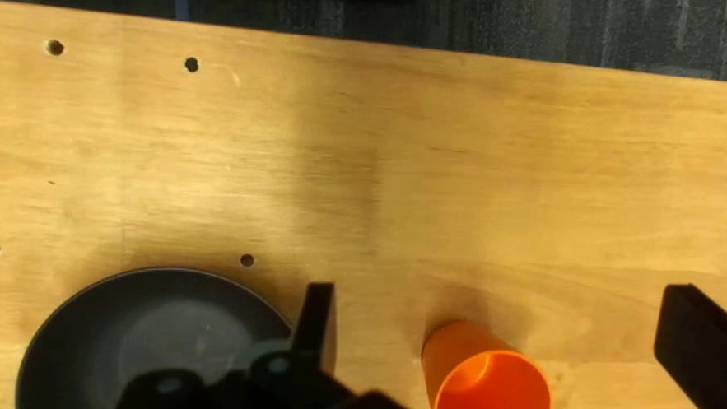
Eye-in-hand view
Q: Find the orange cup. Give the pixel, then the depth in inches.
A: (x=493, y=398), 17 in
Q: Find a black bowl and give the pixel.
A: (x=123, y=344)
